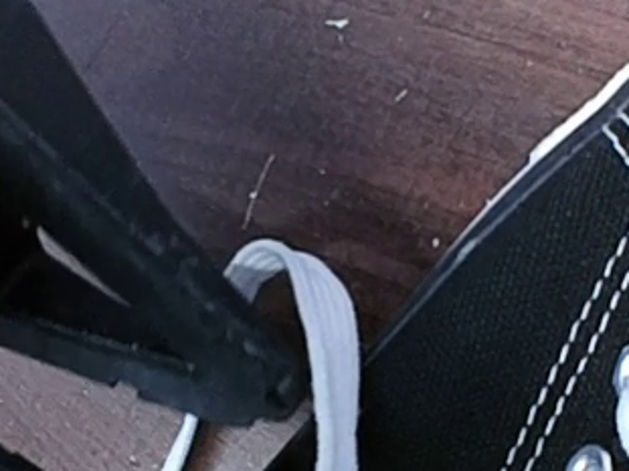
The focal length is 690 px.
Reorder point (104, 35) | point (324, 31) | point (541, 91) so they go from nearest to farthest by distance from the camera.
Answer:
1. point (541, 91)
2. point (324, 31)
3. point (104, 35)

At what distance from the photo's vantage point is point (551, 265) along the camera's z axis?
0.09 m

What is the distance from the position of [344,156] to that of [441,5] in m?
0.04

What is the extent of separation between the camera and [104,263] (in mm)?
96

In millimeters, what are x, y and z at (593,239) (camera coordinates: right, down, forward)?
(38, 0, 89)

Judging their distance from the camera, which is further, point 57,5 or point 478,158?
point 57,5

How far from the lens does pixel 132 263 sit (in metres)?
0.09

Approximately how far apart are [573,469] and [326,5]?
4.71 inches

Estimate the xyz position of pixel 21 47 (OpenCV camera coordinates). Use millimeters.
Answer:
(-43, -29, 93)

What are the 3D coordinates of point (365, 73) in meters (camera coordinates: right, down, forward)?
(0.011, -0.036, 0.150)

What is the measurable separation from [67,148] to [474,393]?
0.220 feet

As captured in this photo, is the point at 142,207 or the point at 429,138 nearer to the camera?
the point at 142,207

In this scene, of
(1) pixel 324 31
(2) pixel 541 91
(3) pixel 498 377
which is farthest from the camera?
(1) pixel 324 31

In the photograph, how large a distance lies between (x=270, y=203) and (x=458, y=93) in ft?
0.16

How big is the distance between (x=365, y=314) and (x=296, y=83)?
0.06 meters

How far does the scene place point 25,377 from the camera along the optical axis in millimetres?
186

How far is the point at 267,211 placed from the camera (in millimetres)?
154

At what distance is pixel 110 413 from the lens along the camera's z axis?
0.541 ft

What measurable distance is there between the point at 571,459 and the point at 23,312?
0.316 feet

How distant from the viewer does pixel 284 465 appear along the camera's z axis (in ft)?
0.34

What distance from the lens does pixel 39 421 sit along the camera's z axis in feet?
0.59

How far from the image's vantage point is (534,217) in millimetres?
95

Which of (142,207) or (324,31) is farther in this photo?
(324,31)
